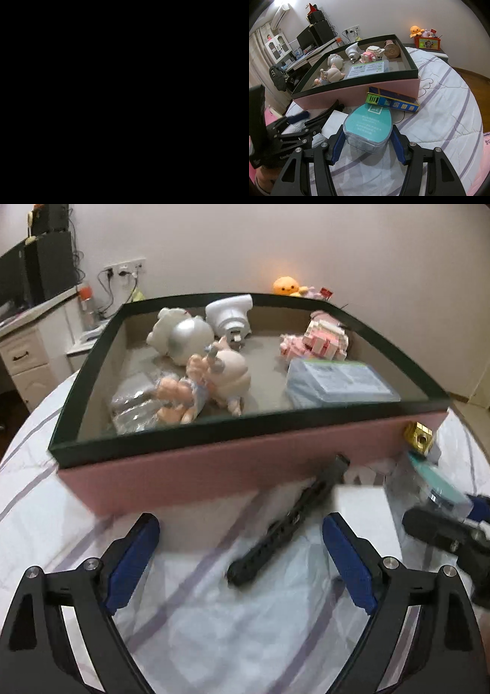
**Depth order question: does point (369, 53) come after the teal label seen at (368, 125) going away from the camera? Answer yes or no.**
Yes.

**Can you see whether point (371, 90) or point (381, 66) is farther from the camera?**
Farther: point (381, 66)

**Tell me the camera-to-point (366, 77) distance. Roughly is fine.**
118 mm from the camera.

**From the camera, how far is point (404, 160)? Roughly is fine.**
It's 61 mm away.

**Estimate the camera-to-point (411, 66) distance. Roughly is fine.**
I'd estimate 122 mm.

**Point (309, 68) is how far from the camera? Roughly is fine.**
Somewhere near 1729 mm.

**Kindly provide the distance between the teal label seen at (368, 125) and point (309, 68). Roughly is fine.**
It comes to 2280 mm.

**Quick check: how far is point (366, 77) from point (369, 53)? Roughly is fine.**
Just about 99 mm.

